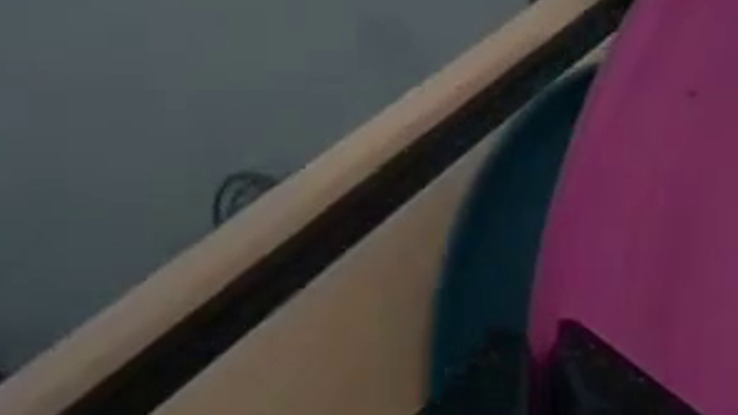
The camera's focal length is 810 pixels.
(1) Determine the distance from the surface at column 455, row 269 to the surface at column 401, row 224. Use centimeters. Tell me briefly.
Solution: Straight-line distance, the surface at column 455, row 269 to the surface at column 401, row 224: 3.4 centimeters.
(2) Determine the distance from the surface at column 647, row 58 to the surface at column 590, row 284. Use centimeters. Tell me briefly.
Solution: Straight-line distance, the surface at column 647, row 58 to the surface at column 590, row 284: 3.4 centimeters.
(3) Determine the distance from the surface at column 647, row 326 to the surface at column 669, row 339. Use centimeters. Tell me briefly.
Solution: Straight-line distance, the surface at column 647, row 326 to the surface at column 669, row 339: 0.5 centimeters.
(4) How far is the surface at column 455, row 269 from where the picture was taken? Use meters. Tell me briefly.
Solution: The surface at column 455, row 269 has a depth from the camera of 0.180 meters.
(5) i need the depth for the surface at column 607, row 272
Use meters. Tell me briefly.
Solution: The surface at column 607, row 272 lies at roughly 0.117 meters from the camera.
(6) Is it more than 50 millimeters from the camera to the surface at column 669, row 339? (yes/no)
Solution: Yes.
